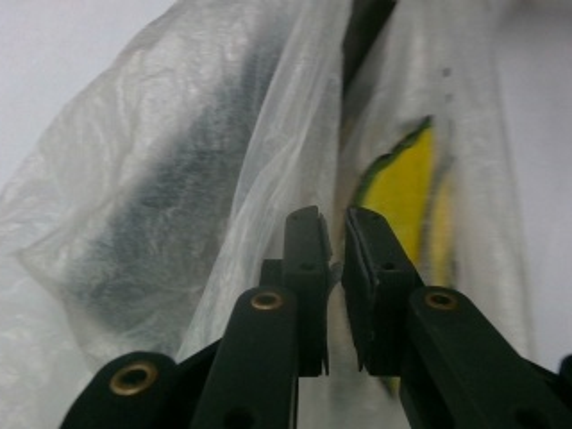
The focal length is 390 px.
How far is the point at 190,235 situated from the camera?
18.3cm

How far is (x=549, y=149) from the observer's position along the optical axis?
21.6 cm

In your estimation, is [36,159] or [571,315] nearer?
[571,315]

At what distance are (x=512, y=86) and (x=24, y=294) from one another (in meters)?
0.291

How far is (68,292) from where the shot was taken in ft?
0.572

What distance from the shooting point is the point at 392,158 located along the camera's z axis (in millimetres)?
178

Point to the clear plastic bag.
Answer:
(185, 179)

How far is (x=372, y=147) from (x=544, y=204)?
10.0 cm

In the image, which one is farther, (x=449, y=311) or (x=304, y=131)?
(x=304, y=131)

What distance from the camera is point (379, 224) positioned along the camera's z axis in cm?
9.8

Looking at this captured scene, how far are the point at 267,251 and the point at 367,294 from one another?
6.8 centimetres

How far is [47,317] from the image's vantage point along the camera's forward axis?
0.171m

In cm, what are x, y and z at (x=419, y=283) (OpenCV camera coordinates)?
(2.7, 1.4, 7.9)

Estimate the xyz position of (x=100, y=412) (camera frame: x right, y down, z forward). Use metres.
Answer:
(-0.025, 0.026, 0.052)

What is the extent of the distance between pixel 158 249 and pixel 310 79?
10.3 cm

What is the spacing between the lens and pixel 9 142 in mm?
216

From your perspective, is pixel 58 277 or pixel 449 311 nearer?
pixel 449 311

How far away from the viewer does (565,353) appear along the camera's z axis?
16.3 cm
